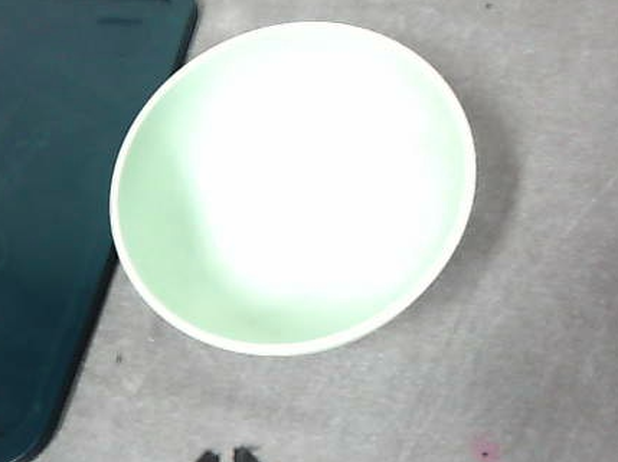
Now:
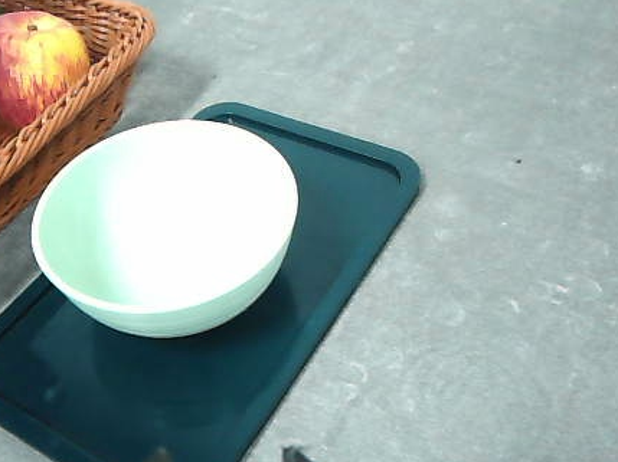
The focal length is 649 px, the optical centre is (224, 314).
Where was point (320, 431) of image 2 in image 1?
[143, 323]
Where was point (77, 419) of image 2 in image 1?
out of view
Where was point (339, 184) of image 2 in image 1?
[111, 34]
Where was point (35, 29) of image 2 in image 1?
out of view
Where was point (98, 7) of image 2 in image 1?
out of view
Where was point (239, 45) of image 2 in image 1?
out of view
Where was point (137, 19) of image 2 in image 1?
out of view
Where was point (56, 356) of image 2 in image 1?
out of view
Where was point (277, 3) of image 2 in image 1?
out of view
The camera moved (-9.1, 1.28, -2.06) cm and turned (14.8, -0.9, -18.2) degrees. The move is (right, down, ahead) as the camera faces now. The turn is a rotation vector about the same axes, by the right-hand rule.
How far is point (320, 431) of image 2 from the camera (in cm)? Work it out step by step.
In image 1: (143, 323)
Lens distortion: small
With the camera's turn undone = (143, 323) rotated by (-14.8, 0.9, 18.2) degrees = (125, 466)
Disparity in x = 125 - 320 = -195 px
Pixels from centre = 125 - 224 = -99 px
Depth = (focal length * move right - pixels from centre * move ahead) / disparity = (649 * (-9.1) - (-99) * (-2.06)) / (-195) = (-5905.9 - 203.94) / (-195) = -6109.84 / (-195) = 31.3 cm
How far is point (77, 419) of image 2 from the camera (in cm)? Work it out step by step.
In image 1: out of view, so can't triangulate
Depth ~ 32.8 cm
